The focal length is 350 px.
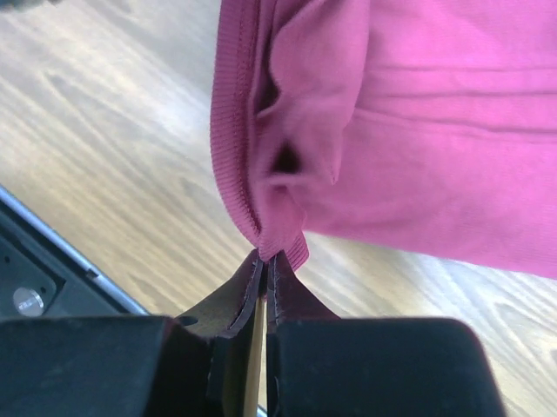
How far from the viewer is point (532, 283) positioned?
8.02 inches

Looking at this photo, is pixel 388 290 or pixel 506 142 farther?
pixel 388 290

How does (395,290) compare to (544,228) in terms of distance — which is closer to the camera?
(544,228)

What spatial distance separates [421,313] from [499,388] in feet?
0.244

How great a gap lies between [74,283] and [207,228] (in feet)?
0.452

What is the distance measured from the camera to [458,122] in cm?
18.6

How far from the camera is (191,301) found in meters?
0.264

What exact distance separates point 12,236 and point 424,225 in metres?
0.323

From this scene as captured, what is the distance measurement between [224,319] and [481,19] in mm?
188

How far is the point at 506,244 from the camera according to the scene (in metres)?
0.196

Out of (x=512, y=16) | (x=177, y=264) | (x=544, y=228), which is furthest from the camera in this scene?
(x=177, y=264)

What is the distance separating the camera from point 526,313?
0.686ft

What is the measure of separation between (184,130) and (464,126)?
0.169 meters

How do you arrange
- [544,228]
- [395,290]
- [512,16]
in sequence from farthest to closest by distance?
[395,290] > [544,228] > [512,16]

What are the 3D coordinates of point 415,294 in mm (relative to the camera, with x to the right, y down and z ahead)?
(88, 55, 222)

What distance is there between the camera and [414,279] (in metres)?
0.220

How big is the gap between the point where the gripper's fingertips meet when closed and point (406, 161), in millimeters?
103

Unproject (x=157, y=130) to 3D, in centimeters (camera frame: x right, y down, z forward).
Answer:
(-8.3, -5.4, 23.2)

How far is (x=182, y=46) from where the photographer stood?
0.698ft

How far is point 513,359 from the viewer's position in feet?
0.719

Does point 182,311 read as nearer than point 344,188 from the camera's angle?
No

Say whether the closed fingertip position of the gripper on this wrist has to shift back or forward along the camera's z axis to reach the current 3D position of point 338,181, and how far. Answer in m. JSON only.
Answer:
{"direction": "forward", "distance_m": 0.057}

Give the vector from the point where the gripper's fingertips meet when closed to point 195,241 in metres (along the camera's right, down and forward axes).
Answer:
(-0.056, 0.003, 0.100)

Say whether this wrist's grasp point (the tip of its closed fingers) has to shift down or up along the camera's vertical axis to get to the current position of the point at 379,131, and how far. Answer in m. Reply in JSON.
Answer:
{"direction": "up", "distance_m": 0.065}

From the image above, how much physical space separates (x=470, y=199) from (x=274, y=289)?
0.150 metres

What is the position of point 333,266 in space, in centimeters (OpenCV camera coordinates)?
(3.6, 3.7, 23.0)

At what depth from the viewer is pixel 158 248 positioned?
0.847 ft
